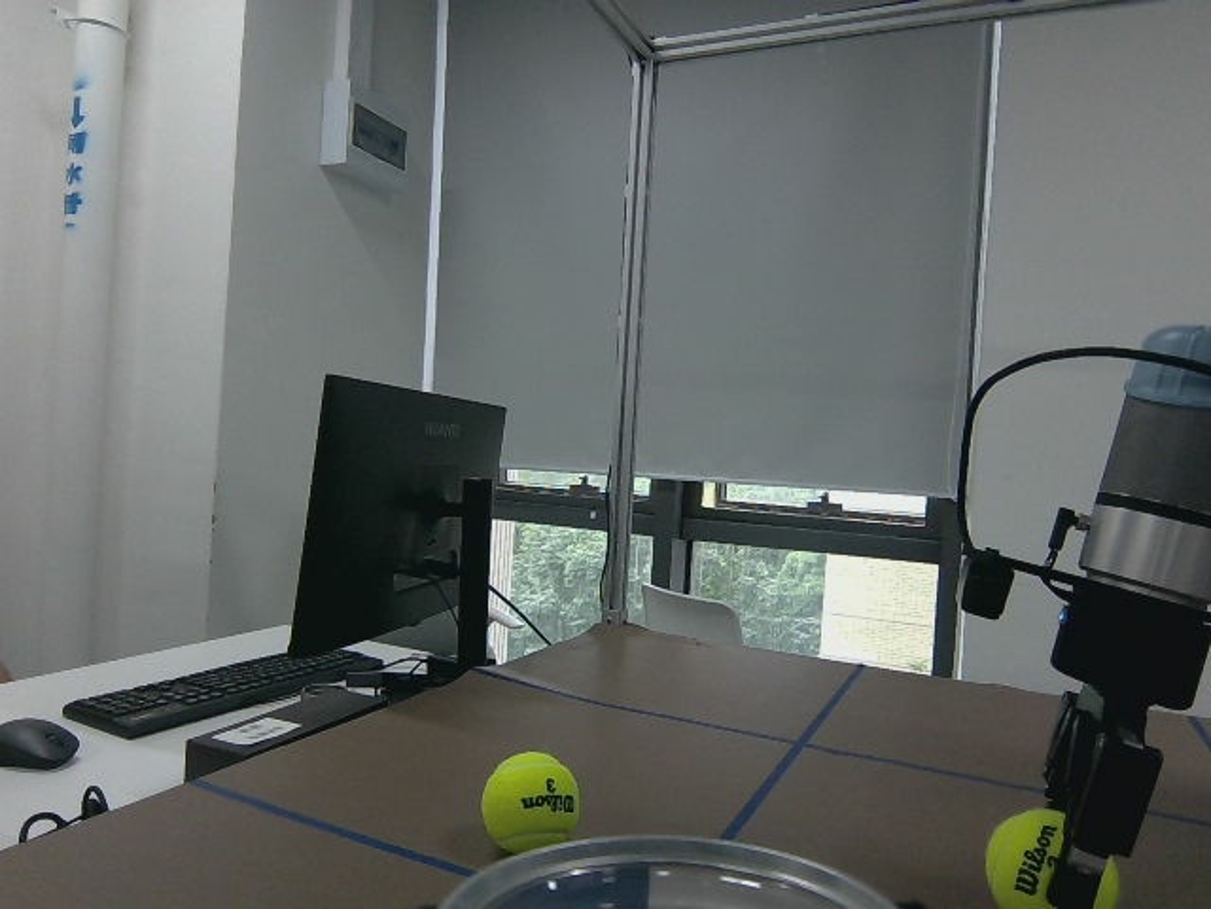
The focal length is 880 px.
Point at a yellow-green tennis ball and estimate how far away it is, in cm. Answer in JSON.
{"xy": [532, 794], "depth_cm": 59.6}
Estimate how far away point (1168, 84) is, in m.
2.098
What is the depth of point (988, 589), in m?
0.500
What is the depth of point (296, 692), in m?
1.264
